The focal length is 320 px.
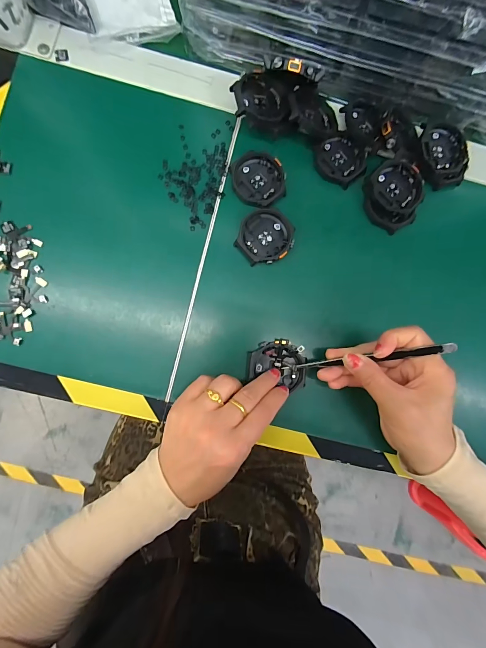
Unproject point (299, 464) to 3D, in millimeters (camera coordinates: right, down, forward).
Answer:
(87, 215, 486)

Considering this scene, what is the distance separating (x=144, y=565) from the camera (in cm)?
32.2

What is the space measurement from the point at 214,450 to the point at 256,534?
0.20m

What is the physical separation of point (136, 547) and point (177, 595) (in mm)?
87

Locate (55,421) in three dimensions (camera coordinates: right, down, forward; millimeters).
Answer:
(-587, 304, 989)

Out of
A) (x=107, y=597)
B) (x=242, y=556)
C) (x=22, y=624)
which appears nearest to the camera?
(x=22, y=624)

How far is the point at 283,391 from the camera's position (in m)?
0.27

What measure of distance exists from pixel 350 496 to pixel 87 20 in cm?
123.4

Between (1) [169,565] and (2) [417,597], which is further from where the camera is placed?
(2) [417,597]

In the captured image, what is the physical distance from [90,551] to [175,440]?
115 mm

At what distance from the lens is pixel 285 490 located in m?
0.45

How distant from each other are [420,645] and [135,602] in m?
1.29

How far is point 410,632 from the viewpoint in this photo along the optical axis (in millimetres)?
1030

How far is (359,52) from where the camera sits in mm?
285

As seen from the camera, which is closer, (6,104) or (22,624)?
(22,624)

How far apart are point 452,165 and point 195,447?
0.35 meters

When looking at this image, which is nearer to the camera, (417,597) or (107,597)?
(107,597)

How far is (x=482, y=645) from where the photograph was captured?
1.04 meters

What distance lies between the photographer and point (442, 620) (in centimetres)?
109.2

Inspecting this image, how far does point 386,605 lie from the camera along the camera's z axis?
3.357 ft

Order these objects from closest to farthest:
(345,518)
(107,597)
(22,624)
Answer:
(22,624) < (107,597) < (345,518)

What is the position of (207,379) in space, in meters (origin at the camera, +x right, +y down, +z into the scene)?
(-0.029, 0.045, 0.260)

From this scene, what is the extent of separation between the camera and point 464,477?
242 millimetres
